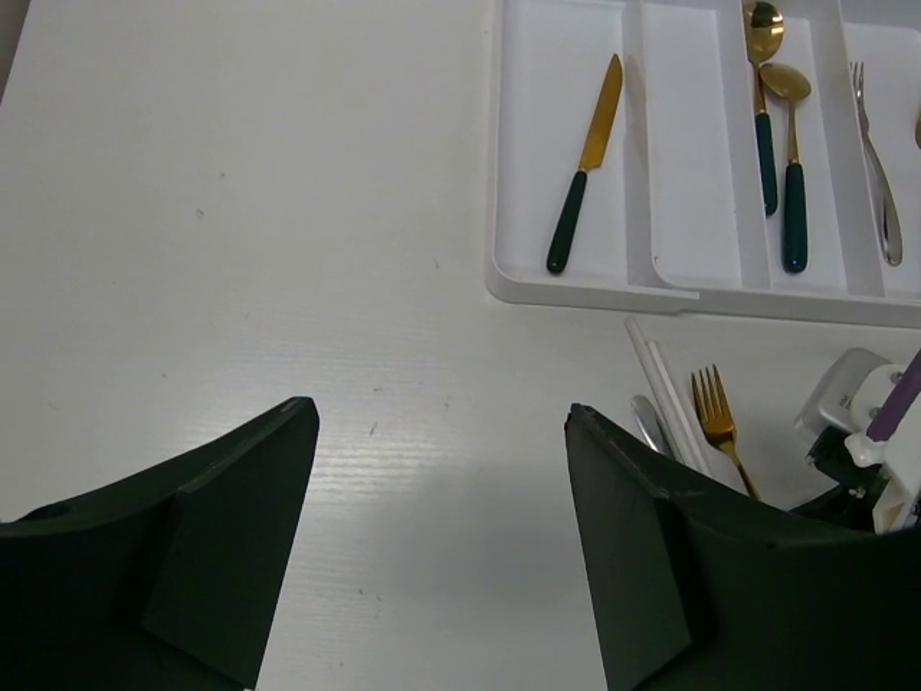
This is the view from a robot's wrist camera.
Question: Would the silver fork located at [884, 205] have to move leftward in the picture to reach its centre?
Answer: yes

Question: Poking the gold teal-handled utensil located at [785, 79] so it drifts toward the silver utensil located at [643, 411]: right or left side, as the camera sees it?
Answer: right

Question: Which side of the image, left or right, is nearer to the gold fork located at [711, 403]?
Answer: right

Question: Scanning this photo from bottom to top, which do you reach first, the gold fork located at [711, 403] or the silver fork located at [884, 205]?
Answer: the gold fork

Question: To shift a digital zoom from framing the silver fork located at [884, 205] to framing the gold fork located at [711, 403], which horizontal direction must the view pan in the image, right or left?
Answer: left

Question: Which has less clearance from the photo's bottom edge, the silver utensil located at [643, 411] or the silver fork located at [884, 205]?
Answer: the silver utensil

